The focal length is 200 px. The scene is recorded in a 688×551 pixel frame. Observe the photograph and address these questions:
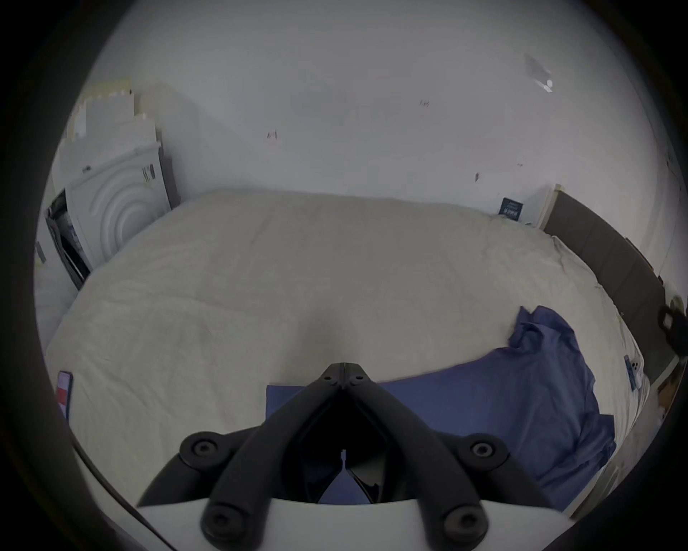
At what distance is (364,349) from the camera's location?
10.99 inches

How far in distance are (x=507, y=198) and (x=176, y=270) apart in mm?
1453

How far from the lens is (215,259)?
0.404 m

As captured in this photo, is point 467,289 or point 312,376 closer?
point 312,376

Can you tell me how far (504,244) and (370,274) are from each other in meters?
0.577

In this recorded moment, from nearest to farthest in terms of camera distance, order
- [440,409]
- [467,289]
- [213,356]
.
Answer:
[440,409]
[213,356]
[467,289]

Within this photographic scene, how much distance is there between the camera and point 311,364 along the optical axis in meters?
0.255

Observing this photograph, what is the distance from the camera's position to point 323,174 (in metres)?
0.847

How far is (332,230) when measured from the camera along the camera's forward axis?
0.549 metres

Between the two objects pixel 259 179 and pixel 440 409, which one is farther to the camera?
pixel 259 179

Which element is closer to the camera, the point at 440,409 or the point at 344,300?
the point at 440,409

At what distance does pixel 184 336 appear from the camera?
25.2 centimetres

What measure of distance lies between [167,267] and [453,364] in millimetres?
615

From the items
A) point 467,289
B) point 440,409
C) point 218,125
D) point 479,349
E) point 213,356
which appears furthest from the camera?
point 218,125

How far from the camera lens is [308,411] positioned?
65mm

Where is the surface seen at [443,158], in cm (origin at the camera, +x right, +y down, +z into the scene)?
(45.6, -54.5, 76.6)

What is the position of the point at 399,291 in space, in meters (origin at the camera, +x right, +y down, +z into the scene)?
(0.104, 0.030, 0.377)

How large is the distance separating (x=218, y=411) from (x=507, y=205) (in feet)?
4.619

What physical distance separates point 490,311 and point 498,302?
4.9 centimetres

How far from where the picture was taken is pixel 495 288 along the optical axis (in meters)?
0.403

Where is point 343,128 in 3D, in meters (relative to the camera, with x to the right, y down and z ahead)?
(-0.007, -0.624, 0.713)

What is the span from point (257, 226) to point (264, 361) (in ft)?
1.351

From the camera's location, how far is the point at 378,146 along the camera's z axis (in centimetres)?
75.7
